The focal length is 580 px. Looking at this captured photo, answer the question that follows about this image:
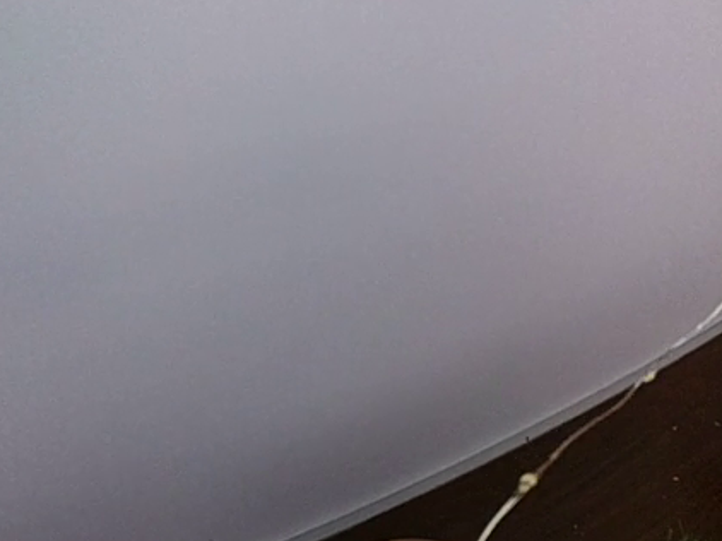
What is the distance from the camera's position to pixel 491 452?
691 mm

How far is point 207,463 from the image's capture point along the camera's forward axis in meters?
0.576

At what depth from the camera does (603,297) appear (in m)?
0.688

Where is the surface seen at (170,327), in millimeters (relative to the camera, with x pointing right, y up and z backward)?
(-179, -51, -517)

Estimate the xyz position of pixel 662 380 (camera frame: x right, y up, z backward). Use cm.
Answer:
(42.0, -15.2, -71.4)

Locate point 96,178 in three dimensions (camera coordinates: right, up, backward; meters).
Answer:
(-0.224, 0.078, -0.451)

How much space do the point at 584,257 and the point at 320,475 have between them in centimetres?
40.5

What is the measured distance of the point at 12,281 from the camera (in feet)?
1.479

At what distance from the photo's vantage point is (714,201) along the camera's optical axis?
2.317ft

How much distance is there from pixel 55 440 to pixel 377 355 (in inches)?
13.77

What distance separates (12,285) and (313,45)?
335 mm

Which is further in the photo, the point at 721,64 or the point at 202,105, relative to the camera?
the point at 721,64

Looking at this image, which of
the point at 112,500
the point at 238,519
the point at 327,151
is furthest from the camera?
the point at 238,519

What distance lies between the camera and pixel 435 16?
1.629 ft

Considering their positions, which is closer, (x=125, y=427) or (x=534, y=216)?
(x=125, y=427)

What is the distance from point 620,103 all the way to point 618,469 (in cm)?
43.4

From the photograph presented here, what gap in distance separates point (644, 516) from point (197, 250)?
53.5 centimetres

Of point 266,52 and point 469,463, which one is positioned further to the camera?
point 469,463

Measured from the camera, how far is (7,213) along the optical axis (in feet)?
1.415

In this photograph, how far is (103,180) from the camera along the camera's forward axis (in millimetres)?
454

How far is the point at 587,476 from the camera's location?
1.992 ft

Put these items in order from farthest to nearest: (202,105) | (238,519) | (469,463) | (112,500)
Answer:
(469,463), (238,519), (112,500), (202,105)

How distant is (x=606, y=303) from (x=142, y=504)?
0.612m
